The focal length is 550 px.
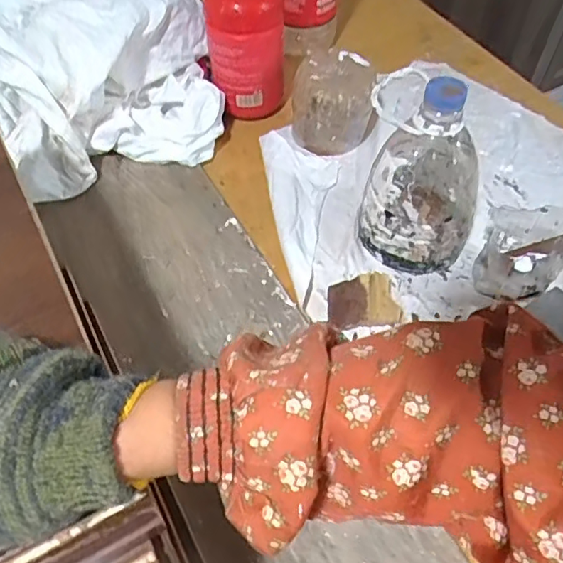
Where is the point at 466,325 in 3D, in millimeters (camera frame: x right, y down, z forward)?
(86, 21, 254)

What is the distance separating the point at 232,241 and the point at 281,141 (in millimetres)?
137

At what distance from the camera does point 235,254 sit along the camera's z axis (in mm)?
526

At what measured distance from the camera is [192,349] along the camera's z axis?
1.543 feet

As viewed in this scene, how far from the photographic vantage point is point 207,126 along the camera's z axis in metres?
0.607

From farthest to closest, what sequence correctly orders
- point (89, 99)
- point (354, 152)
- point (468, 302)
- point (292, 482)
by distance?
point (354, 152) > point (89, 99) > point (468, 302) > point (292, 482)

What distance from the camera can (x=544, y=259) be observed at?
0.442m

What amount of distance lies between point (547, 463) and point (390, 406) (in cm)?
6.3

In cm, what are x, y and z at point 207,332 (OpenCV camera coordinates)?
(-6.4, 4.4, 47.9)

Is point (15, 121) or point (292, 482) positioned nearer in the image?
point (292, 482)

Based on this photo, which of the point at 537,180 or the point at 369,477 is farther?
the point at 537,180

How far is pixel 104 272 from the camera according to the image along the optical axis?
0.515 meters

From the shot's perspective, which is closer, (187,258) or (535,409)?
(535,409)

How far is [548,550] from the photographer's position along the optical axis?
20.6 centimetres

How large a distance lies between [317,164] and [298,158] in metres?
0.023

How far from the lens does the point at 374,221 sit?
1.631 ft

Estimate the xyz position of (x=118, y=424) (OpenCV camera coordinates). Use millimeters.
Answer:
(-68, 59, 228)

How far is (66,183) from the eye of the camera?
57.7cm

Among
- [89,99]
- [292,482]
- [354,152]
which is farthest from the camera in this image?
[354,152]

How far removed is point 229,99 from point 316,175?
141 millimetres

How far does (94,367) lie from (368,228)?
0.312 meters

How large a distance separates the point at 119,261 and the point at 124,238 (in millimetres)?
30

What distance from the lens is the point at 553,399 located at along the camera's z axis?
8.73 inches
